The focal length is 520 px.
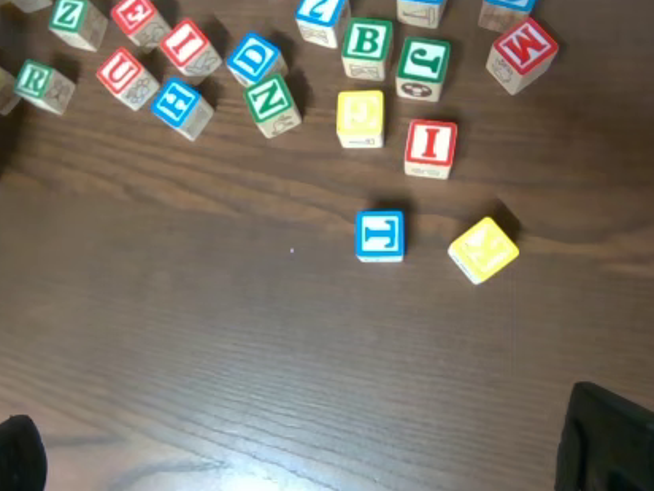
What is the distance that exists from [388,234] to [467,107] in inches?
4.43

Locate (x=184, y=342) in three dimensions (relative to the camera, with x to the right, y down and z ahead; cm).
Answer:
(-10.7, 7.3, 37.8)

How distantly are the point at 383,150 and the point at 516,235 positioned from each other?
0.11 m

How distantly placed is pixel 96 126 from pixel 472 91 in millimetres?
297

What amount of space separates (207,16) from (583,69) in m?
0.28

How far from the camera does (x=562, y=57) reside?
365 mm

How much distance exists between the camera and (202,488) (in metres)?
0.36

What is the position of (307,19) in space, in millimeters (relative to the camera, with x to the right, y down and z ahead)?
(-15, -159, 366)

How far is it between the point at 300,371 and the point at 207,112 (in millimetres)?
206

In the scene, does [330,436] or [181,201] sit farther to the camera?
[181,201]

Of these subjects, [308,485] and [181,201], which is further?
[181,201]

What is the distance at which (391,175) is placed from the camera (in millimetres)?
372

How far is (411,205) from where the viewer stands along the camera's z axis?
1.202 ft

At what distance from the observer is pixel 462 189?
36.3cm

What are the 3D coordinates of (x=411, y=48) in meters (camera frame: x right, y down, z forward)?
(0.056, -0.132, 0.351)

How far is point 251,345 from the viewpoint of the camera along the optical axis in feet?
1.21

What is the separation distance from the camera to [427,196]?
0.36 m

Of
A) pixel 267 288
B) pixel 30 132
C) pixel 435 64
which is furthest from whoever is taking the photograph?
pixel 30 132

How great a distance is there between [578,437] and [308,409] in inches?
11.06

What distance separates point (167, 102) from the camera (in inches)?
14.71

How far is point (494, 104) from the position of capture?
368mm

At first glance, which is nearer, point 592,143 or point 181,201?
point 592,143

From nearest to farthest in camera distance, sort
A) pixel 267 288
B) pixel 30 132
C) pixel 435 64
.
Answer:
pixel 435 64 → pixel 267 288 → pixel 30 132
